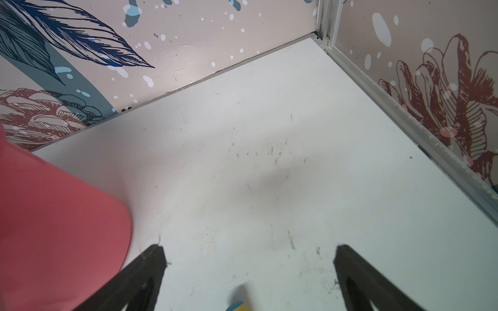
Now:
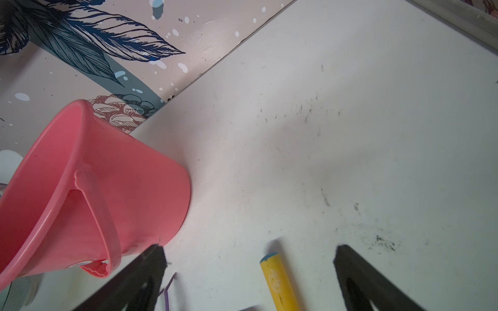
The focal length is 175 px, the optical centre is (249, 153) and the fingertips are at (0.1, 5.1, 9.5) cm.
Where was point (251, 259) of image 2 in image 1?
[211, 310]
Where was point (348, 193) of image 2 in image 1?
[311, 237]
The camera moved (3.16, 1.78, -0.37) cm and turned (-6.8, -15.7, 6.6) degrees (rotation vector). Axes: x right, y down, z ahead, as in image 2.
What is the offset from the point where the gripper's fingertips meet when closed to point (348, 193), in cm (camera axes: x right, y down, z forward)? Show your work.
Match in image 1: (311, 237)
Lens distortion: small
Corrected for the turn = (311, 237) rotated by (6.8, 15.7, -6.6) degrees = (377, 212)
Parallax in x = 377 − 348 = 29 px
Pixels from centre = 377 − 249 = 128 px
Depth = (focal length × move right − pixels from centre × move ahead) ÷ parallax = (175 × 3.16 − 128 × (-0.37)) ÷ 29 = (553 − (-47.36)) ÷ 29 = 600.36 ÷ 29 = 20.7 cm
Right of the camera ≈ 11.7 cm
Down from the camera ≈ 4.5 cm
From the fingertips = (right, down, depth) − fingertips = (11.7, 4.5, 20.7) − (0.1, 5.1, 9.5) = (11.6, -0.6, 11.2) cm
Is that point where the fingertips would close? no
